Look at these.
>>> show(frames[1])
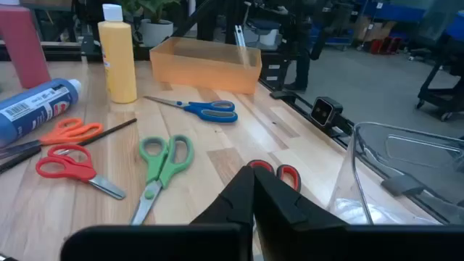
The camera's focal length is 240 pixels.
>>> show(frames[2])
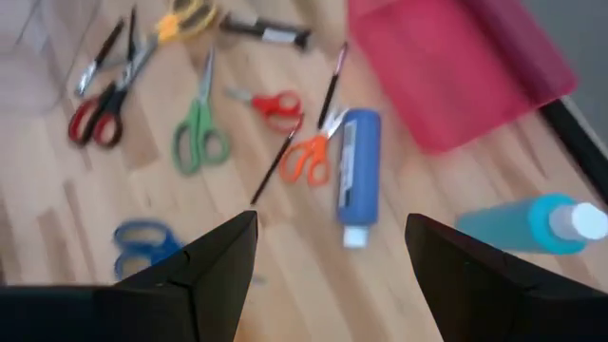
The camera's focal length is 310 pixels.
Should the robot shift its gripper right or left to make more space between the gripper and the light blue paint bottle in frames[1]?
Right.
